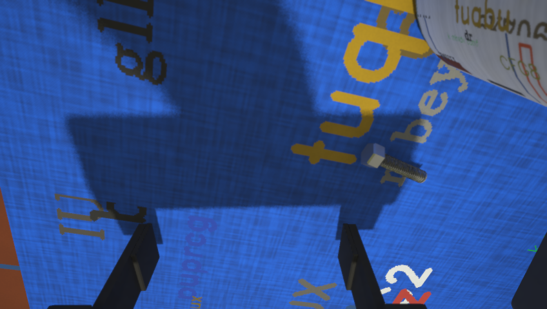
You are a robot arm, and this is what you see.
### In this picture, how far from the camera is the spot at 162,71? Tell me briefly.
Somewhere near 111 mm.

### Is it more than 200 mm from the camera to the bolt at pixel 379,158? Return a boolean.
false

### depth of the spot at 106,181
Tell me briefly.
Somewhere near 133 mm.

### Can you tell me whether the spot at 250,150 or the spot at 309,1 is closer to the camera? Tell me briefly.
Looks like the spot at 309,1.

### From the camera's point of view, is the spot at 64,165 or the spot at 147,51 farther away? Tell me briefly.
Probably the spot at 64,165.

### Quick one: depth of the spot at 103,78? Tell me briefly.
It's about 111 mm away.

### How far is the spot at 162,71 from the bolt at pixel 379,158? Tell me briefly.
About 91 mm, straight-line.

